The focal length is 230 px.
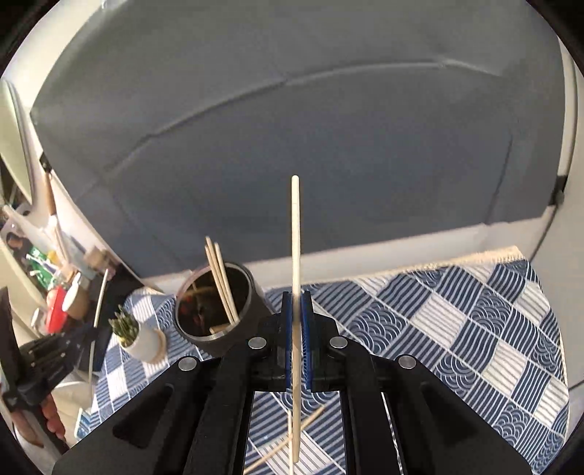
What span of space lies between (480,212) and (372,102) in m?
0.310

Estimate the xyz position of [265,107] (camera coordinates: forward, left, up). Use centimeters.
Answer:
(24.5, 3.2, 17.0)

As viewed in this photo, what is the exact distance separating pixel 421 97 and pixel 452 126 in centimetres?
6.9

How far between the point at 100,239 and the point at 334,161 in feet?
2.071

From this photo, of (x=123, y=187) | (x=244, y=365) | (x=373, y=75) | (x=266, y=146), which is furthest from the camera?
(x=123, y=187)

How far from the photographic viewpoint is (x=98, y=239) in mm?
468

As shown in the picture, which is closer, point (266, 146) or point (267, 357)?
point (267, 357)

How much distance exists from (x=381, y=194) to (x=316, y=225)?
0.122 m

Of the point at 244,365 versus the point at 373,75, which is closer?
the point at 244,365

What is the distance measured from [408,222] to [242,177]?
11.50 inches

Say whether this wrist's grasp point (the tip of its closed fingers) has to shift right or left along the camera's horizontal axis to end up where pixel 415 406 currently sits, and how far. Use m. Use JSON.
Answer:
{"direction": "right", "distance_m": 0.035}

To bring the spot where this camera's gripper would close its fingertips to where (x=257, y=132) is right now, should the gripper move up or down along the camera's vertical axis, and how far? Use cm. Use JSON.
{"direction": "up", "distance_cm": 18.3}

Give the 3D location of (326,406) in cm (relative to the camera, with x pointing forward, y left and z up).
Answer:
(24.4, -4.9, -22.1)

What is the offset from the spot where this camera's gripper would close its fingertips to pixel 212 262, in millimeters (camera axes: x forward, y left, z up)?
(127, 94, 13)

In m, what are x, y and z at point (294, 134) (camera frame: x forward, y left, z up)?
(0.270, -0.005, 0.142)

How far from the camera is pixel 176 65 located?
19.7cm

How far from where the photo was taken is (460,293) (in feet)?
0.930

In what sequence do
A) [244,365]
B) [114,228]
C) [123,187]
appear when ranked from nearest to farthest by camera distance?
[244,365]
[123,187]
[114,228]

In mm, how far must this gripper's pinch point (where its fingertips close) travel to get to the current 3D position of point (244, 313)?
92

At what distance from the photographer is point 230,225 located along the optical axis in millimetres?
395

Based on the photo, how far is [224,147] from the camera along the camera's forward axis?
0.287 metres

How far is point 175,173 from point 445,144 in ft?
1.380

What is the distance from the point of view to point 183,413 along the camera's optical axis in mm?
46

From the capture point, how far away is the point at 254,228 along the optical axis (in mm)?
398

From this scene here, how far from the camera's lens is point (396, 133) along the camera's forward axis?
25.3 centimetres

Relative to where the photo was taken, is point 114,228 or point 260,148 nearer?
point 260,148

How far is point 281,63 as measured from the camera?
0.203 m
